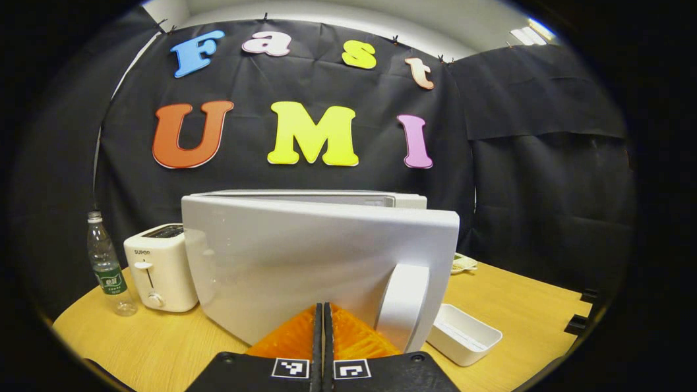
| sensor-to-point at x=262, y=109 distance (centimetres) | 66.8 |
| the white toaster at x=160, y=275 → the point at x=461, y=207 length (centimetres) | 117.7 |
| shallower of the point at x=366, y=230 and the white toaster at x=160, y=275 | point at x=366, y=230 |
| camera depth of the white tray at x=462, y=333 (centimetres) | 23.7 |
